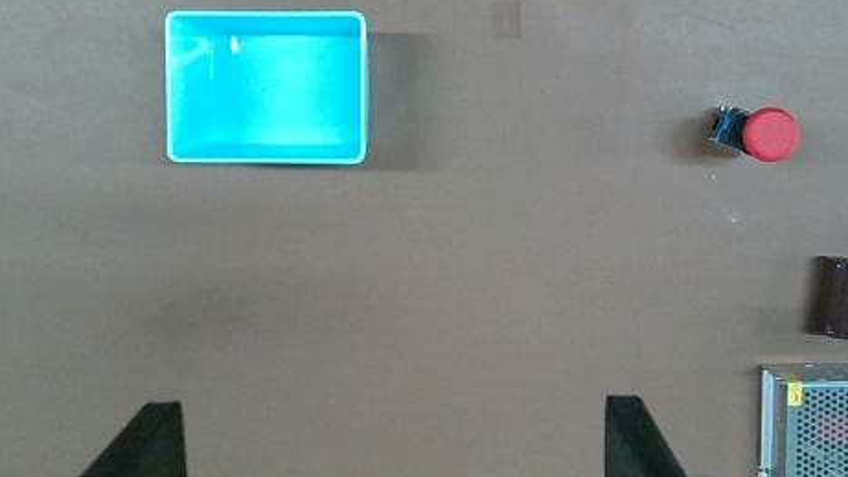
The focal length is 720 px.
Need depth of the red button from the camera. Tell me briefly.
Around 498 mm.

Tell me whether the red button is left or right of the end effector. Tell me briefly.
Going by the photo, right.

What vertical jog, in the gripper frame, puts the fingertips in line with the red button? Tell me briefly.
Estimate: 44 mm up.

